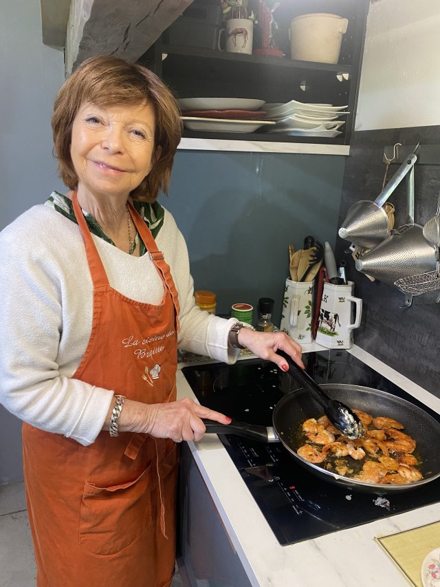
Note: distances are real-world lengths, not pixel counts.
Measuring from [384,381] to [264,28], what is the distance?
1.09 m

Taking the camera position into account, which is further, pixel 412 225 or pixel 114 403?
pixel 412 225

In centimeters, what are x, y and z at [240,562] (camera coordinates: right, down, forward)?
(4, 49, 83)

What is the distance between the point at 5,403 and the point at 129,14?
67 centimetres

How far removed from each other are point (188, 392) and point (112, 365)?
35 cm

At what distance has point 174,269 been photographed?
3.63 feet

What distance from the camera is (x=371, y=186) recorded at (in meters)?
1.40

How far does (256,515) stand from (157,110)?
794 millimetres

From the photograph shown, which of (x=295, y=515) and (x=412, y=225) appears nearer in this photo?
(x=295, y=515)

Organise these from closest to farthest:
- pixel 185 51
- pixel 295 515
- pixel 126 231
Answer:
pixel 295 515 → pixel 126 231 → pixel 185 51

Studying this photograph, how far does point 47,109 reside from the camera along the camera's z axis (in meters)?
1.46

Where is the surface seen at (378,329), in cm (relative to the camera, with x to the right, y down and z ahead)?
(49, 11, 140)

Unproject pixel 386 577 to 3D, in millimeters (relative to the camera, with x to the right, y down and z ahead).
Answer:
(257, 438, 696)

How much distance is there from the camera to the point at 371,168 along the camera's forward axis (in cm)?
139

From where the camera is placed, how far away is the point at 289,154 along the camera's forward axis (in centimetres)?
147

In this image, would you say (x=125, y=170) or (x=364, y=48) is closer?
(x=125, y=170)

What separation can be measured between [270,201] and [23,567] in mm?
1542

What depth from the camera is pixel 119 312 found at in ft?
2.88

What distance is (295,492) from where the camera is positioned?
88cm

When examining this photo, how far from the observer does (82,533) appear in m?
0.96

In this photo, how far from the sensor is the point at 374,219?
1.22m

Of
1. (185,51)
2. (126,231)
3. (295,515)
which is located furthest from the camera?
(185,51)

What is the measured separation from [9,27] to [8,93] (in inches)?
7.5
